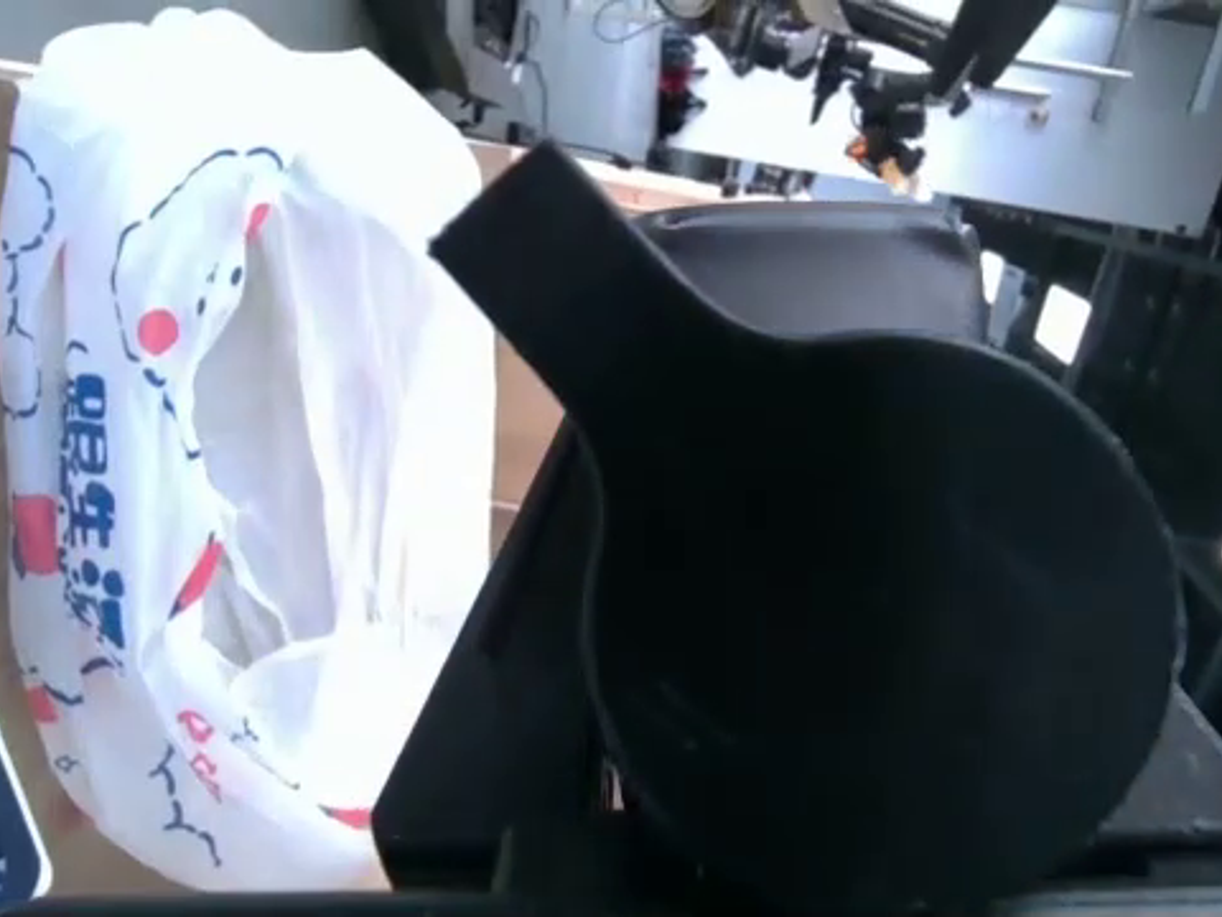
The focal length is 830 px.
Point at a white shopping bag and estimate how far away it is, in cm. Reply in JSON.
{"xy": [253, 436], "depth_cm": 39.5}
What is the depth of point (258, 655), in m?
0.419
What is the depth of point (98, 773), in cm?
30.3
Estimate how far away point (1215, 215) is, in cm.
363.4
